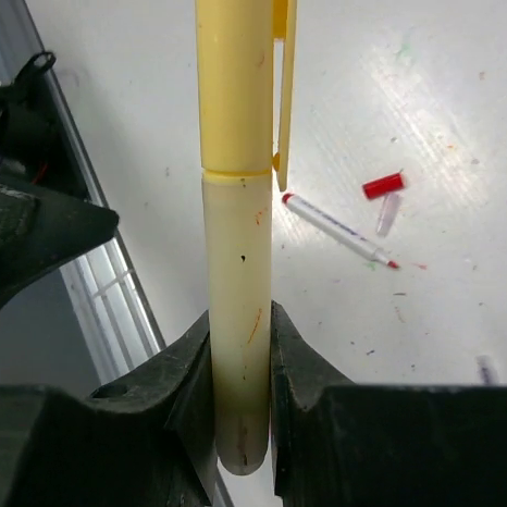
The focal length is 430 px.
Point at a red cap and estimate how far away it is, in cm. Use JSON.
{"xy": [390, 184], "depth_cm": 33.6}
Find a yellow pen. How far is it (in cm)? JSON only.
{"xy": [237, 29], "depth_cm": 7.0}
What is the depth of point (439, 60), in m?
0.33
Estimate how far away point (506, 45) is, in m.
0.31
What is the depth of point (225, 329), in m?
0.09
